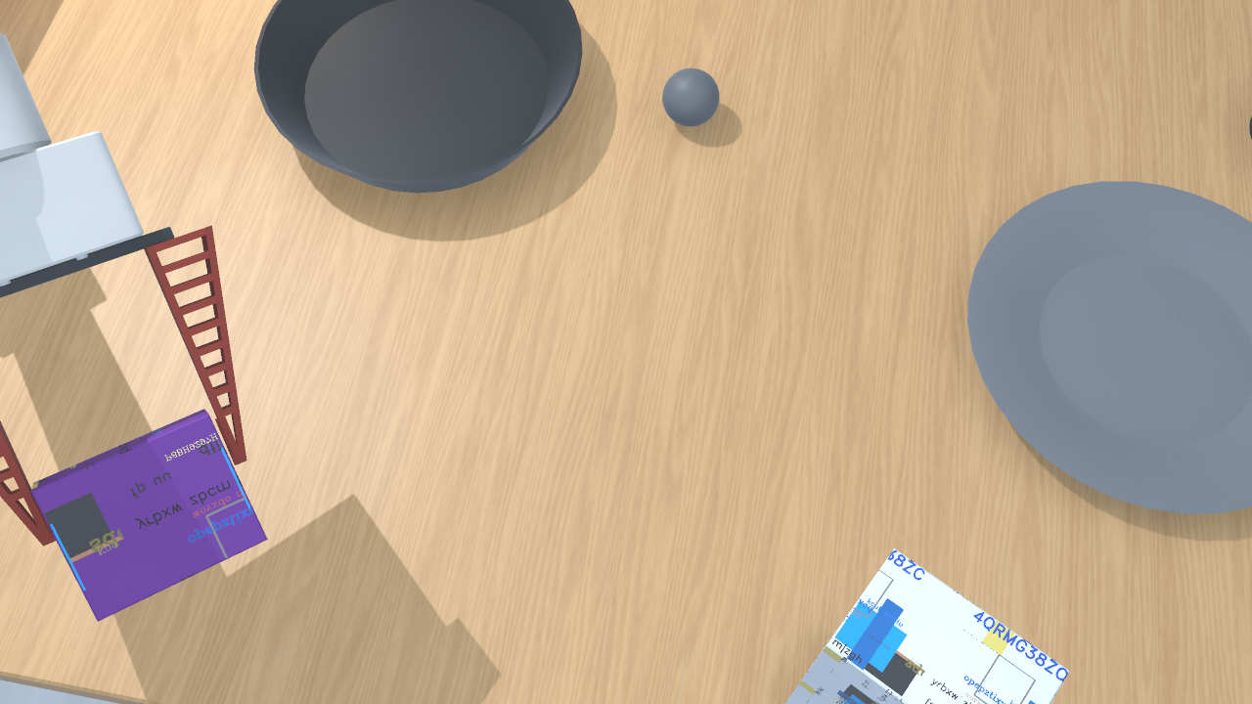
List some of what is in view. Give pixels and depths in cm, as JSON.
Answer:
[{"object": "box", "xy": [149, 513], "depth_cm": 55.6}, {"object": "plate", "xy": [1125, 341], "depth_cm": 80.8}]

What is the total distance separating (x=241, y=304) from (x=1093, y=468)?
1.902ft

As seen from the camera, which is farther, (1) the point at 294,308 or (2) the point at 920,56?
(2) the point at 920,56

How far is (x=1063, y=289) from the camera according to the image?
826 millimetres

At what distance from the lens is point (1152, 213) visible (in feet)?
2.77

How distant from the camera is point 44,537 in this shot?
21.54 inches

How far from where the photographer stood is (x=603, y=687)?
700 mm

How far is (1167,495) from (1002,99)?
13.15 inches

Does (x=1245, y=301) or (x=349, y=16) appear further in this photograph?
(x=349, y=16)

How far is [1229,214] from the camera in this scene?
839mm

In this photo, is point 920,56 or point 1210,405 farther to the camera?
point 920,56

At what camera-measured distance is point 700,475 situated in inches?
30.03

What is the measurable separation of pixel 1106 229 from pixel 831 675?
1.445ft

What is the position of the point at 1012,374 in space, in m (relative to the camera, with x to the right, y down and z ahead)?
(0.258, 0.015, 0.785)

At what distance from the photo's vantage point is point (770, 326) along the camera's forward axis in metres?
0.81

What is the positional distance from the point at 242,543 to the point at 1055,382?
530 mm

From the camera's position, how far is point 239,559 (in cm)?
73.3

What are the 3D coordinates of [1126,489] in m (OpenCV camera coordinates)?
(0.317, 0.087, 0.744)
